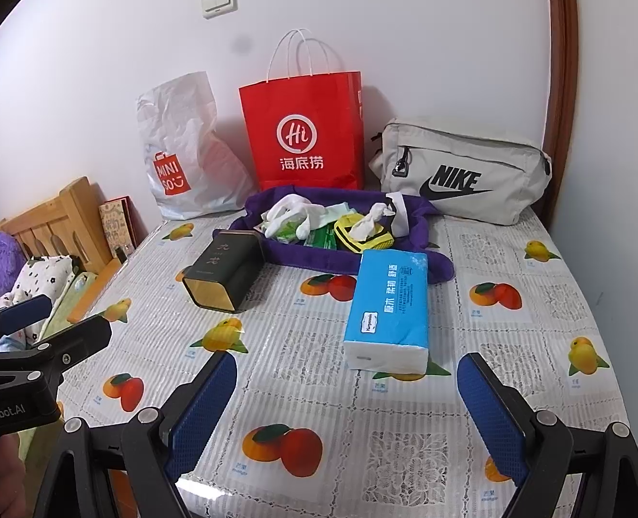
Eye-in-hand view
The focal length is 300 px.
nearer item, the surface at (112,135) vs the surface at (99,334): The surface at (99,334)
estimated depth of the surface at (118,333): 15.9 inches
the surface at (318,498) z distance from camera: 8.2 inches
which nearer the surface at (368,415) vs the surface at (207,268): The surface at (368,415)
lens-to-surface at (317,351) distance: 13.8 inches
the surface at (317,351) to the surface at (99,334) straight line: 10.4 inches
